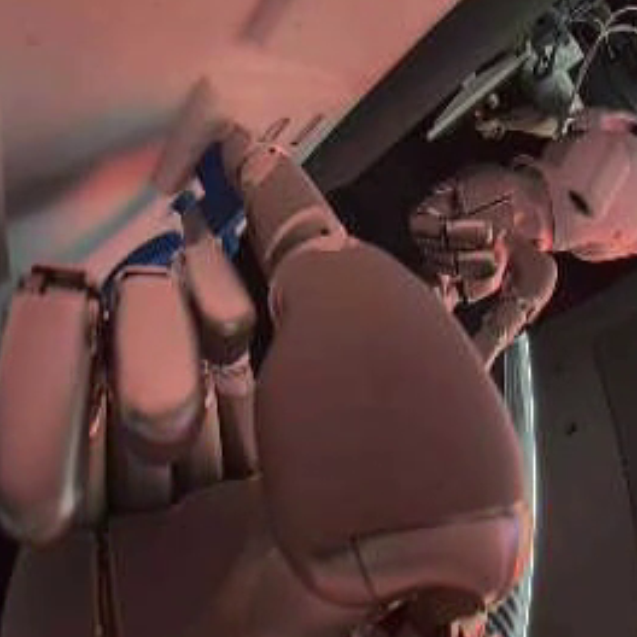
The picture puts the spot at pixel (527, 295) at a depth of 0.219 m.
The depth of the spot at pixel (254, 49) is 0.092 m.
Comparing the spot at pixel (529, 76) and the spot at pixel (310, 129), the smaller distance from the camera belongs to the spot at pixel (310, 129).
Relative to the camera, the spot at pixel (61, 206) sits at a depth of 0.084 m.
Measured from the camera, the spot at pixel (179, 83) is 0.082 m away.
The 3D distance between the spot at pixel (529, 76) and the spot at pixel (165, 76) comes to 1.686 m.
